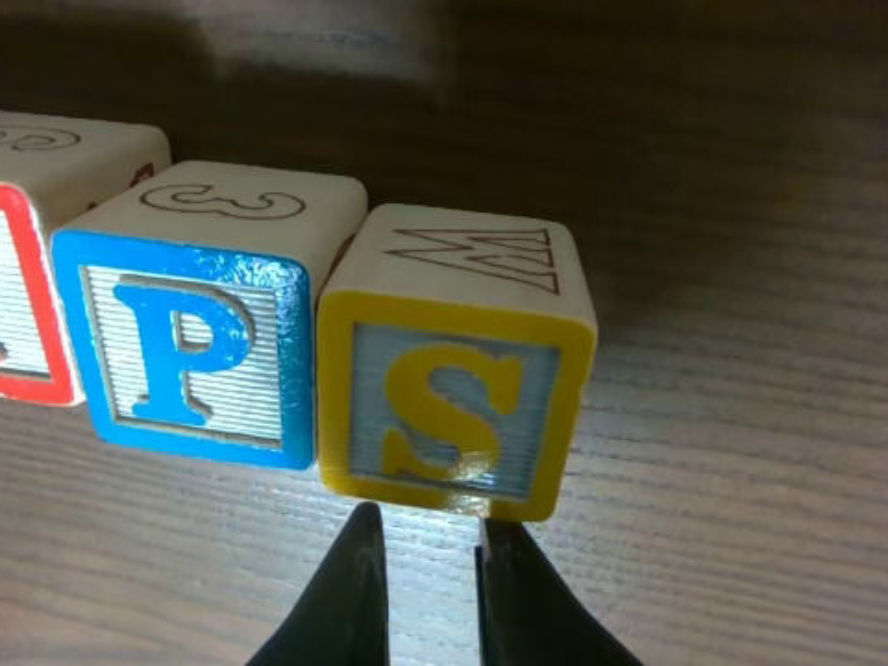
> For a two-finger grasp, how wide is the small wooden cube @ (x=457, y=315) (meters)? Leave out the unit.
0.029
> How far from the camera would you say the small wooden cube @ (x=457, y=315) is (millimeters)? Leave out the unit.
62
